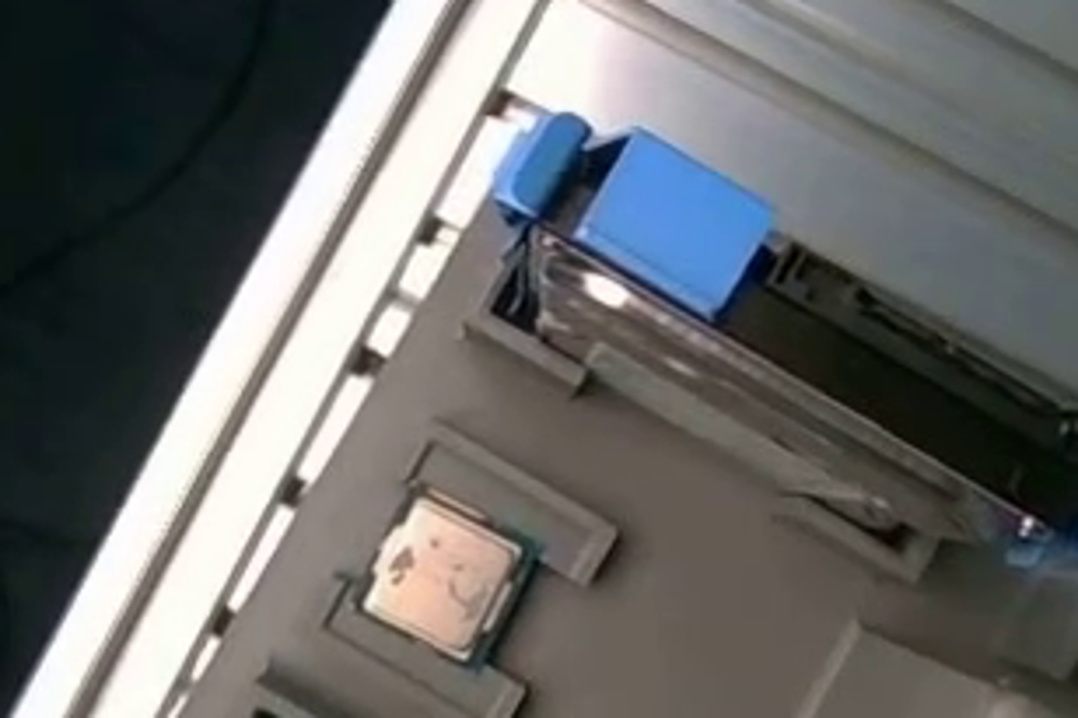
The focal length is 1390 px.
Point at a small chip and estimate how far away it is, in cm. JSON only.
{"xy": [442, 586], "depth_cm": 35.5}
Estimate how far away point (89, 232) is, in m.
1.195
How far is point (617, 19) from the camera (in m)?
0.383
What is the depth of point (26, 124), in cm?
119.7
